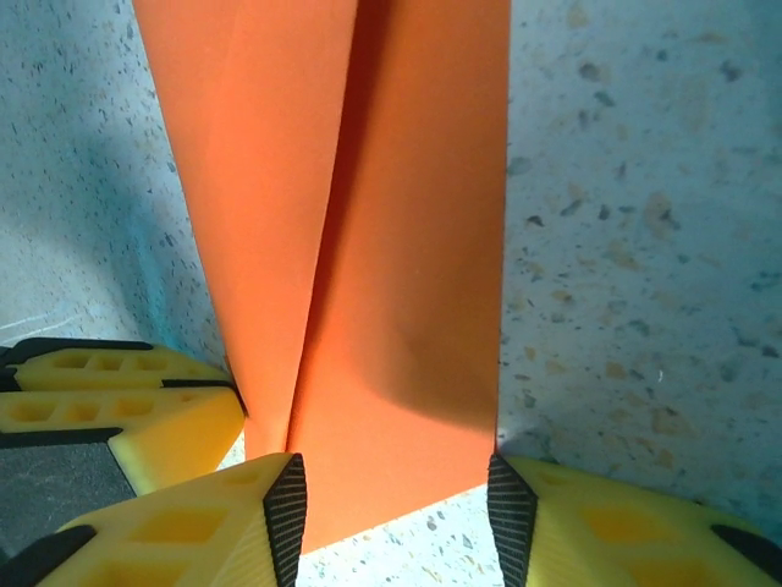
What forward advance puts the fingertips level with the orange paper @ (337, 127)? Around 0.025 m to go.
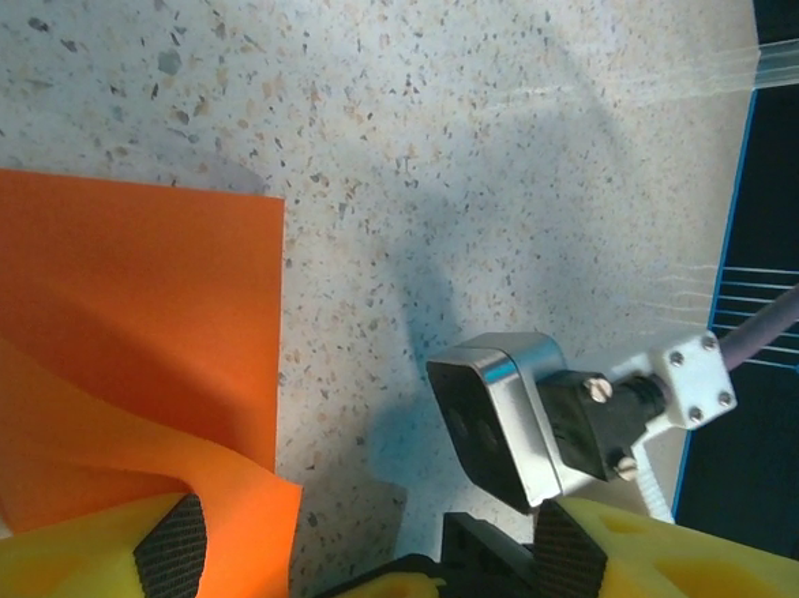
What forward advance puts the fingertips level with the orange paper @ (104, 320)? Around 0.016 m to go.
